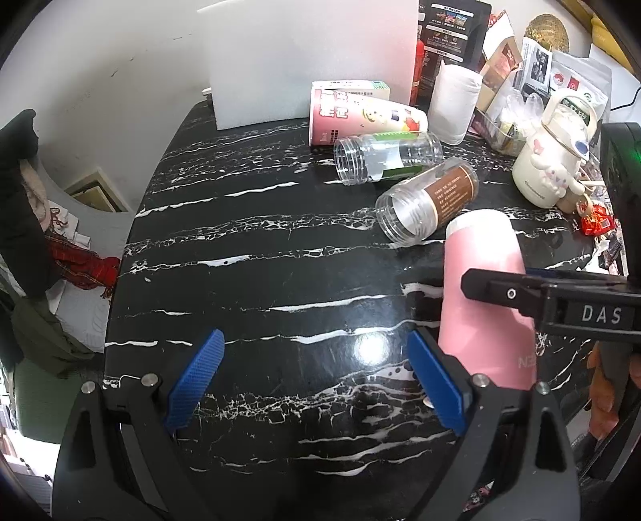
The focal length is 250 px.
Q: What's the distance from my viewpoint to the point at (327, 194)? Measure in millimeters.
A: 282 mm
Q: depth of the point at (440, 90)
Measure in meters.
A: 0.289 m
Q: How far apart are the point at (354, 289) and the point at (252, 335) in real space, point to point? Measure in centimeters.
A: 9.9 cm
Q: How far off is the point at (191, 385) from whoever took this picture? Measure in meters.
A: 0.076 m
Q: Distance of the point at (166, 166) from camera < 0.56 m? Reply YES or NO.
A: YES
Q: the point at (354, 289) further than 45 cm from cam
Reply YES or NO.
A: NO
